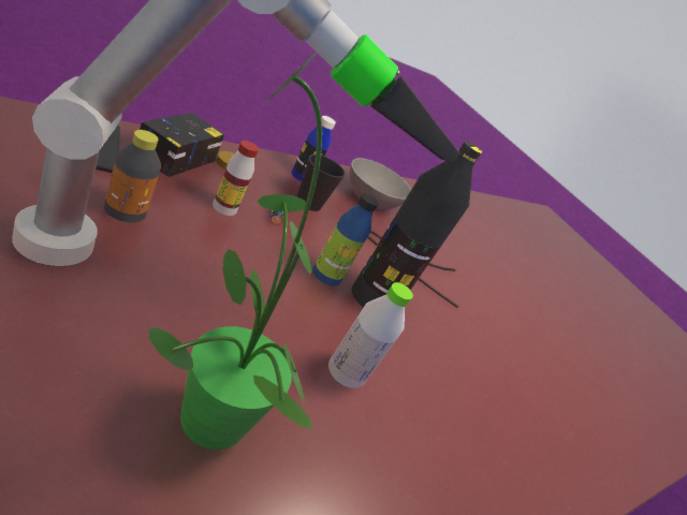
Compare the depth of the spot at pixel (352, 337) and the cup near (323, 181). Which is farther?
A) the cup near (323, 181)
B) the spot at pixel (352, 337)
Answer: A
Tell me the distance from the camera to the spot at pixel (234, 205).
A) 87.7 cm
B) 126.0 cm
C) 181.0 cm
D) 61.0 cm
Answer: A
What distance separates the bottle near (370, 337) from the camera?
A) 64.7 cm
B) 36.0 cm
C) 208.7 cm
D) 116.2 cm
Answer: A
